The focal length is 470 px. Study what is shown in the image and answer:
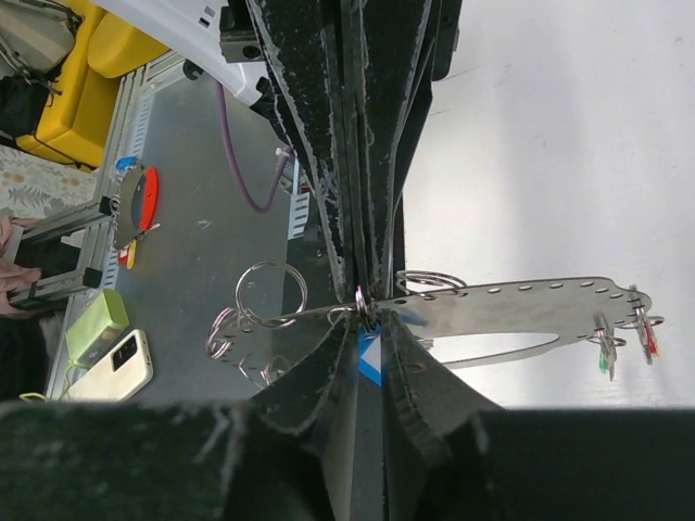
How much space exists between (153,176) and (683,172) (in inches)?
27.34

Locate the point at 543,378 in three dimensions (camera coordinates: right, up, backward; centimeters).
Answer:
(15.5, -9.3, -35.9)

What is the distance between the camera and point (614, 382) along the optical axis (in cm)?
33.2

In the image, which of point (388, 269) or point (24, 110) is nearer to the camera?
point (388, 269)

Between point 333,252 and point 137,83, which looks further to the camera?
point 137,83

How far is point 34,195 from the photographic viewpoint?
87.00 inches

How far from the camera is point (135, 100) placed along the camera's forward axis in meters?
0.885

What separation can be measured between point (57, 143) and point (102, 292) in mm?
1871

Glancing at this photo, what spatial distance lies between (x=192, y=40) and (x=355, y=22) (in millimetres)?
356

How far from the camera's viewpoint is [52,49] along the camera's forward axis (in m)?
2.256

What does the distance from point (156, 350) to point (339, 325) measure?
56.1cm

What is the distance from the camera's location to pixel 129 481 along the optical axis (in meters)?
0.031

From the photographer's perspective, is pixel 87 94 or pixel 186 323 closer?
pixel 186 323

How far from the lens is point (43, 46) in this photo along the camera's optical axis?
2.242 metres

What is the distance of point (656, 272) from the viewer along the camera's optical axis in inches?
13.35

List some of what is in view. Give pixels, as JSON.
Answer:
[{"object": "keyring", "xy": [519, 299]}]

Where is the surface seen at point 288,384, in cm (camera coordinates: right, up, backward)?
(-1.1, -2.3, -8.8)

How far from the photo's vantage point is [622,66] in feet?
1.328
